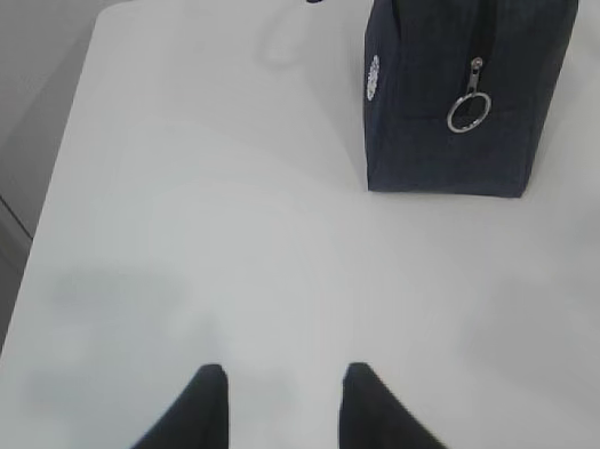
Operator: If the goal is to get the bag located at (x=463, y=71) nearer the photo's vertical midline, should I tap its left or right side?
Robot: right
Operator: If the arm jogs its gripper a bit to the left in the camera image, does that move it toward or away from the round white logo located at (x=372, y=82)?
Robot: away from
